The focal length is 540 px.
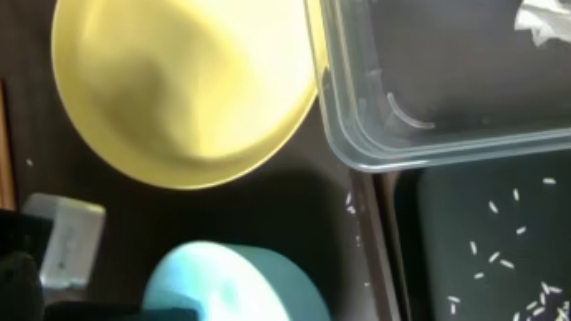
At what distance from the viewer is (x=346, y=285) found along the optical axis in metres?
0.33

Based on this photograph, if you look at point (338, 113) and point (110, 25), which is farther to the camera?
point (110, 25)

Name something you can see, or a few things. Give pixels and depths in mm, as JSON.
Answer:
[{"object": "tub", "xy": [439, 95], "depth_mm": 297}]

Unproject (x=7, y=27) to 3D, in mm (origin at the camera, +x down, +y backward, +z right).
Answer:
(-96, -384, -201)

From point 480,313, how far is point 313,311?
0.09 metres

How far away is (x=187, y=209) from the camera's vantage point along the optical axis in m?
0.35

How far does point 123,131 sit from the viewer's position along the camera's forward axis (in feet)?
1.17

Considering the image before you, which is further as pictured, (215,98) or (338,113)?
(215,98)

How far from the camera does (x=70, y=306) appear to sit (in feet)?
0.98

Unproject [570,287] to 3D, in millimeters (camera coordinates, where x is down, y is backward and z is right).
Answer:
(67, -290, 153)

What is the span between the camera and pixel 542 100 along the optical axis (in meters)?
0.28

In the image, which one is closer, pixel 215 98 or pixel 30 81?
pixel 215 98

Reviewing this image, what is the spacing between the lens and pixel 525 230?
29.4cm

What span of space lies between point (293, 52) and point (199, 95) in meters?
0.07

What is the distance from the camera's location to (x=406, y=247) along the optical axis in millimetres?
311

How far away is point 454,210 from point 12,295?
255mm

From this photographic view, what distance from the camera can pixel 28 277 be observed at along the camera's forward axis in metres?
0.10

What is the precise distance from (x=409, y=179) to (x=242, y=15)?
14.3 centimetres
